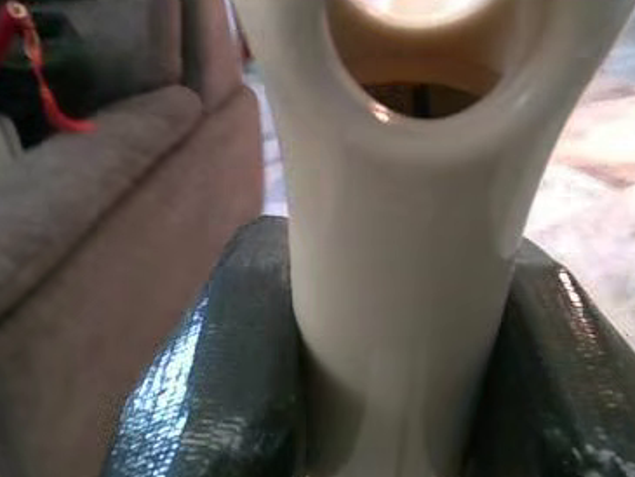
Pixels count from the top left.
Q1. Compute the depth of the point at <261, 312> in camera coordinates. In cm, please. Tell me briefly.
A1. The point at <261, 312> sits about 6.9 centimeters away.

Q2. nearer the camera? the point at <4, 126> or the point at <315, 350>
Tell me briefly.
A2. Pretty sure it's the point at <315, 350>.

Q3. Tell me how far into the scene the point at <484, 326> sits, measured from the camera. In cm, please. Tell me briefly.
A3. It's roughly 6.6 centimeters from the lens.

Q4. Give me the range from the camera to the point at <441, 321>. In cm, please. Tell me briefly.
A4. Somewhere near 6.3 centimeters.

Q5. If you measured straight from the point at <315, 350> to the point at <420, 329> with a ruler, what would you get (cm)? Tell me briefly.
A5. I'd say 1.0 centimeters.

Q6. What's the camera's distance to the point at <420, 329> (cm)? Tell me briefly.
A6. It's 6.3 centimeters away.

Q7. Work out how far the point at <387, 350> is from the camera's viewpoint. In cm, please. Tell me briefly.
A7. That's 6.5 centimeters.

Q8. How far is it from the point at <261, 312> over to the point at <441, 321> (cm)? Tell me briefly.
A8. They're about 1.7 centimeters apart.

